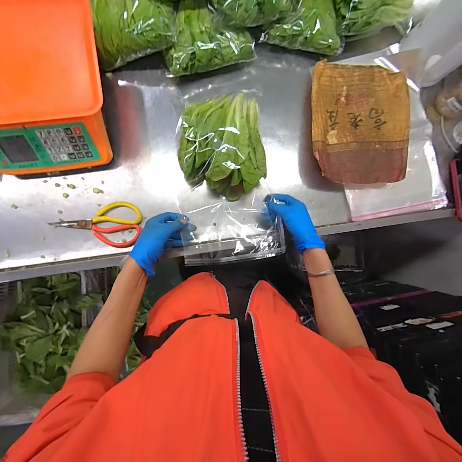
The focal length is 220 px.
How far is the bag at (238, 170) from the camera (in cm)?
48.4
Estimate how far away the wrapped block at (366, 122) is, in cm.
53.4
